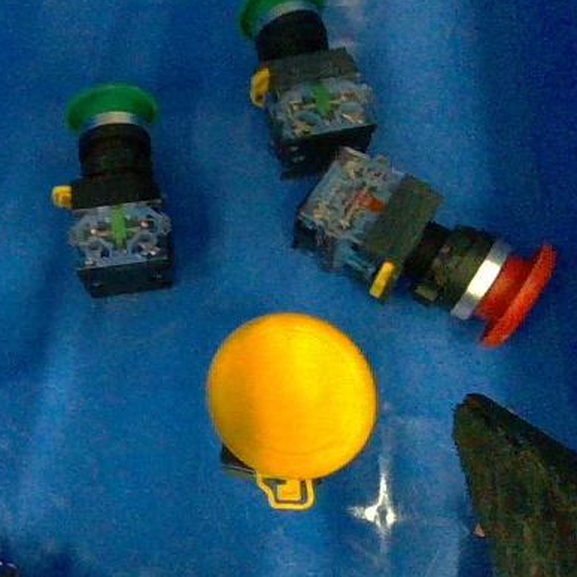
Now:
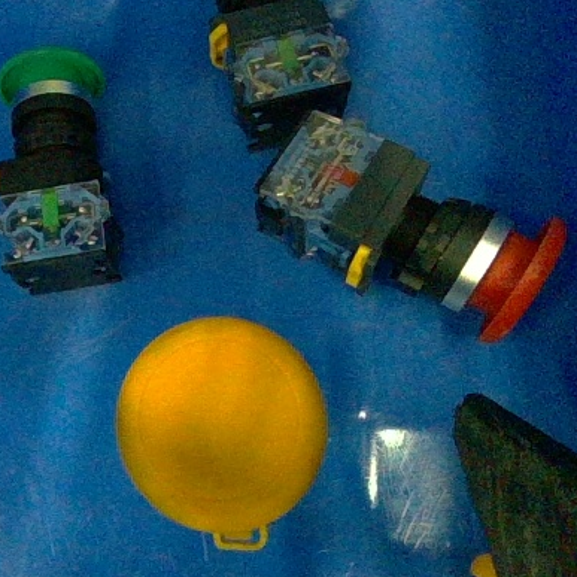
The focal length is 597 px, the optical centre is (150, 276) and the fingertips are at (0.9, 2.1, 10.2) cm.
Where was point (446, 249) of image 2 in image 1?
[457, 267]
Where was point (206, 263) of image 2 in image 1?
[247, 273]
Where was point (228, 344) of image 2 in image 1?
[297, 333]
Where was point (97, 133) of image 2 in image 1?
[151, 157]
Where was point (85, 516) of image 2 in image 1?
[144, 489]
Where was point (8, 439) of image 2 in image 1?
[75, 422]
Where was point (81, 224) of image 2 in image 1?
[145, 237]
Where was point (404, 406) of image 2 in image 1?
[418, 399]
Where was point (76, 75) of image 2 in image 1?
[136, 107]
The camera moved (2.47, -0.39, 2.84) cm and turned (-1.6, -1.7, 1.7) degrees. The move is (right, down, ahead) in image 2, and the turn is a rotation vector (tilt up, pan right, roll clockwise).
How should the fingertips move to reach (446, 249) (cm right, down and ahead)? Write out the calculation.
In image 1: (457, 267)
Lens distortion: small
Corrected for the turn = (457, 267) rotated by (1.6, 1.7, -1.7) degrees = (479, 241)
Shift in x = 479 - 446 = 33 px
Pixels from centre = 479 - 150 = 329 px
Depth = (focal length * move right - pixels from centre * move ahead) / shift = (597 * 2.47 - 329 * 2.84) / 33 = (1474.59 - 934.36) / 33 = 540.23 / 33 = 16.4 cm
Right of the camera = (x - centre x) * depth / focal length = (446 - 150) * 16.4 / 597 = 8.1 cm
Down from the camera = (y - centre y) * depth / focal length = (249 - 276) * 16.4 / 597 = -0.7 cm
Offset = (right, down, depth) - fingertips = (8.1, -0.7, 16.4) - (0.9, 2.1, 10.2) = (7.2, -2.8, 6.2) cm
Between the fingers? no
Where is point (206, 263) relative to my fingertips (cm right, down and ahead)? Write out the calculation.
In image 1: (247, 273)
Lens distortion: small
Corrected for the turn = (247, 273) rotated by (1.6, 1.7, -1.7) degrees = (265, 253)
Shift in x = 265 - 206 = 59 px
Pixels from centre = 265 - 150 = 115 px
Depth = (focal length * move right - pixels from centre * move ahead) / shift = (597 * 2.47 - 115 * 2.84) / 59 = (1474.59 - 326.6) / 59 = 1147.99 / 59 = 19.5 cm
Right of the camera = (x - centre x) * depth / focal length = (206 - 150) * 19.5 / 597 = 1.8 cm
Down from the camera = (y - centre y) * depth / focal length = (263 - 276) * 19.5 / 597 = -0.4 cm
Offset = (right, down, depth) - fingertips = (1.8, -0.4, 19.5) - (0.9, 2.1, 10.2) = (0.9, -2.5, 9.3) cm
Between the fingers? no
